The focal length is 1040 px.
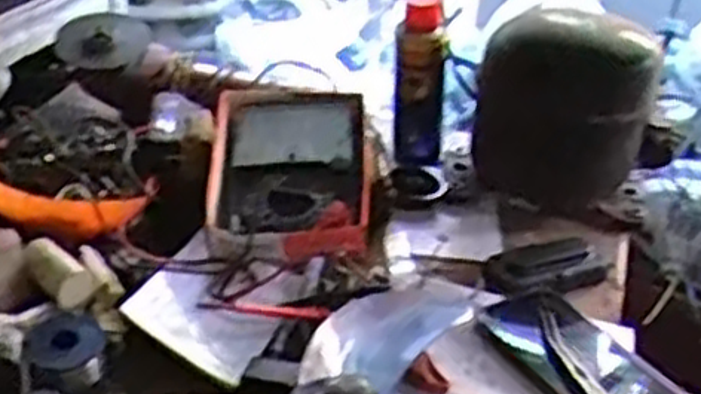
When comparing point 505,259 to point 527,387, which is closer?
point 527,387

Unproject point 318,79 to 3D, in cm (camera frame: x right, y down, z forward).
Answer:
(-3.2, -11.8, 104.5)

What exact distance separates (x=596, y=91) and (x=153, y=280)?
1.337 feet

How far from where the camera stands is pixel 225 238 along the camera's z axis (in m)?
0.80

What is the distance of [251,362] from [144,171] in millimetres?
227

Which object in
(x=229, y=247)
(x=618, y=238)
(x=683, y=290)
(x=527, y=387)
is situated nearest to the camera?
(x=527, y=387)

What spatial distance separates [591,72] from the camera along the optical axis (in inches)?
34.73

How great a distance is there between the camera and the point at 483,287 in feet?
2.71

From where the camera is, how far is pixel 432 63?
95.3cm

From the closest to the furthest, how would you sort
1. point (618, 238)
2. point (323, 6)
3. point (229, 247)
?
1. point (229, 247)
2. point (618, 238)
3. point (323, 6)

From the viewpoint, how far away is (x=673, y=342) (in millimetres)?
1067

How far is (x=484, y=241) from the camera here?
0.91m

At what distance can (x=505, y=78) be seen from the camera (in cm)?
96.2

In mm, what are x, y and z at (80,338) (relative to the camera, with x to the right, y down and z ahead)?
(-186, 97, 713)

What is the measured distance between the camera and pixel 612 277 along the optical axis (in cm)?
88.6

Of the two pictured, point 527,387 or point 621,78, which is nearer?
point 527,387

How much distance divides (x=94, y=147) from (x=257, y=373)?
23.1 cm

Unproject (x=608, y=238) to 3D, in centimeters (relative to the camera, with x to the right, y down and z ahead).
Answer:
(23.1, 3.7, 93.1)

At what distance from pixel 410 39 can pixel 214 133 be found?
0.20 meters

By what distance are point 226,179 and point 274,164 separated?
0.04 m

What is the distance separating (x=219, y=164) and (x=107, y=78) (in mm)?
224

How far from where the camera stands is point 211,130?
882 millimetres

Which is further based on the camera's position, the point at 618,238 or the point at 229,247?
the point at 618,238
